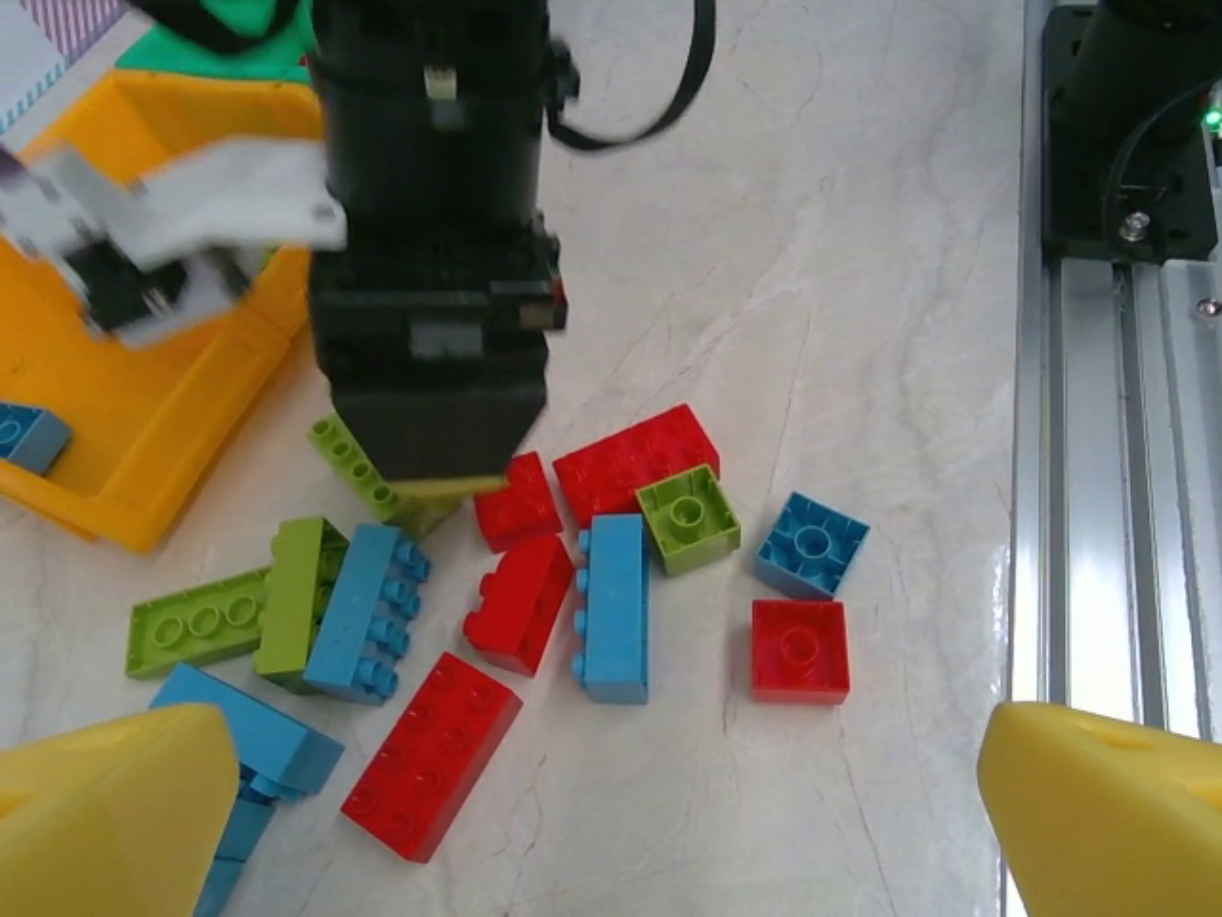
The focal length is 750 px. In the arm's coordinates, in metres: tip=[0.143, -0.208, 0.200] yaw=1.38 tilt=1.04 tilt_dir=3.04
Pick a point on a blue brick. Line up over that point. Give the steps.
Blue brick: pixel (613, 621)
Where the gripper would land: (691, 869)
Error right in the image ≈ -0.020 m
Error up in the image ≈ 0.076 m
Image right, in the arm's axes = (cos(yaw), sin(yaw)) = (cos(1.38), sin(1.38)) = (0.190, 0.982)
Image up, in the arm's axes = (-sin(yaw), cos(yaw)) = (-0.982, 0.190)
Move = error right × image right + error up × image up = -0.020 × (0.190, 0.982) + 0.076 × (-0.982, 0.190) = (-0.078, -0.005) m
Goal = tip + move = (0.143, -0.208) + (-0.078, -0.005) = (0.065, -0.213) m
Length of the move = √((-0.078)² + (-0.005)²) = 0.078 m
Lined up before the move (within 0.02 m)? 0.078 ≥ 0.02, so no
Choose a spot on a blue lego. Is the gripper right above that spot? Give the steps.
Blue lego: pixel (363, 640)
Where the gripper would land: (691, 869)
Error right in the image ≈ -0.112 m
Error up in the image ≈ 0.074 m
Image right, in the arm's axes = (cos(yaw), sin(yaw)) = (cos(1.38), sin(1.38)) = (0.190, 0.982)
Image up, in the arm's axes = (-sin(yaw), cos(yaw)) = (-0.982, 0.190)
Move = error right × image right + error up × image up = -0.112 × (0.190, 0.982) + 0.074 × (-0.982, 0.190) = (-0.094, -0.096) m
Goal = tip + move = (0.143, -0.208) + (-0.094, -0.096) = (0.049, -0.304) m
Length of the move = √((-0.094)² + (-0.096)²) = 0.134 m
Lined up (within 0.02 m)? 0.134 ≥ 0.02, so no
